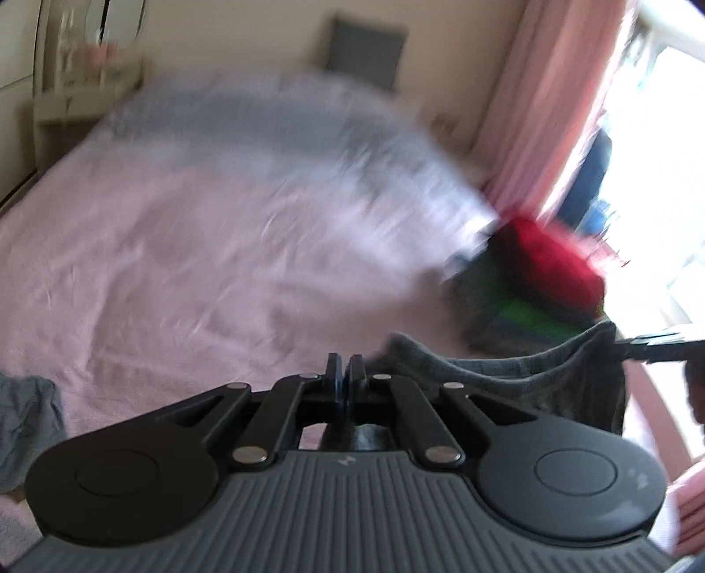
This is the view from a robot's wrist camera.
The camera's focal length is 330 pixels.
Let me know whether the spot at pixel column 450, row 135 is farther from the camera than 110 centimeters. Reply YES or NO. YES.
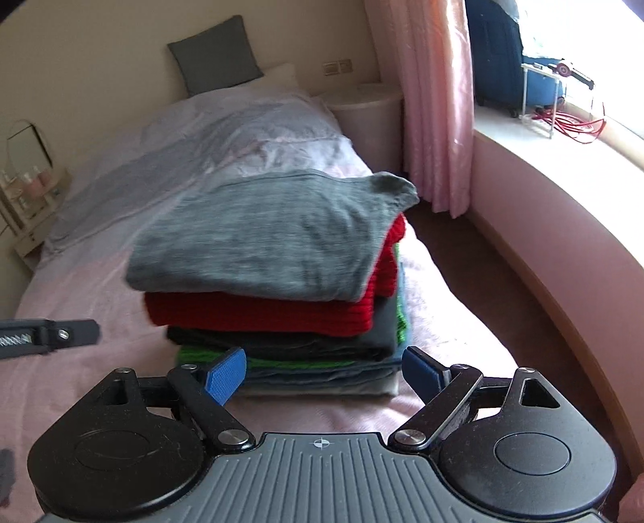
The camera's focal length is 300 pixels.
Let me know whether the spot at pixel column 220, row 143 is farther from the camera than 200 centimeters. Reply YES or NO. NO.
